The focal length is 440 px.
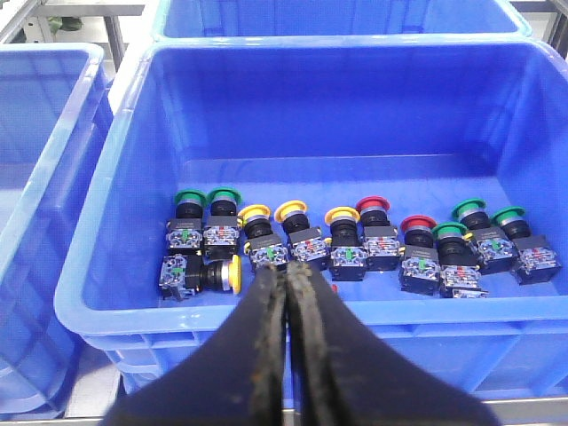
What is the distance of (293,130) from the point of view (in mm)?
534

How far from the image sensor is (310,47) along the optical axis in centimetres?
45.7

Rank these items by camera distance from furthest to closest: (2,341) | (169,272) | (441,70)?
(441,70) > (169,272) > (2,341)

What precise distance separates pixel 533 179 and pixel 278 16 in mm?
472

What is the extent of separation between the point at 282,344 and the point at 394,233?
0.38 metres

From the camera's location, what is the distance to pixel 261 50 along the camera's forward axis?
1.497ft

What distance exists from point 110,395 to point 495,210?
0.44 m

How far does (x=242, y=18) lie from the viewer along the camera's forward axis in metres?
0.73

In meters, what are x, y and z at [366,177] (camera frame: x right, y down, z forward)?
(0.103, -0.021, 0.548)

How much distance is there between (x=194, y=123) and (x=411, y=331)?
0.35m

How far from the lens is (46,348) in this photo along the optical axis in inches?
13.06

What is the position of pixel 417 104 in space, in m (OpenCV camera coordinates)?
(0.156, -0.106, 0.516)

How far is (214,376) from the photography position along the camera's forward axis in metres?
0.06

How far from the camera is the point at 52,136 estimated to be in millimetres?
353

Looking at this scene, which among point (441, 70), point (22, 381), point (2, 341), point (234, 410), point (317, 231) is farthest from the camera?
point (441, 70)

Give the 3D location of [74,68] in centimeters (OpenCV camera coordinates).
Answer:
(-21.9, -13.1, 45.8)

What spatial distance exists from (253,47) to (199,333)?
0.31m

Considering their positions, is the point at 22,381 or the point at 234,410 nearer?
the point at 234,410

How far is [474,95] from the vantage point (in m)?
0.51

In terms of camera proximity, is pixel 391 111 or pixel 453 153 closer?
pixel 391 111

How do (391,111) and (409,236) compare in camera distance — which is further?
(391,111)

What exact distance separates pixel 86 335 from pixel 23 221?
10.5 centimetres

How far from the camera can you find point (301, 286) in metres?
0.10
